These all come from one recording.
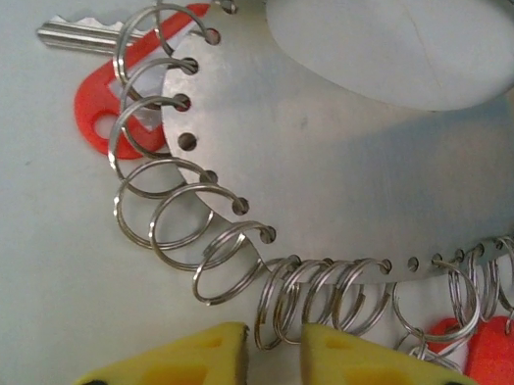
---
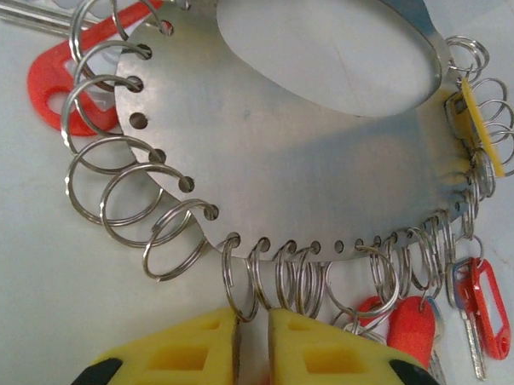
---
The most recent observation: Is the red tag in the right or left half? Right.
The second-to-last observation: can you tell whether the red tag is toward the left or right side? Right.
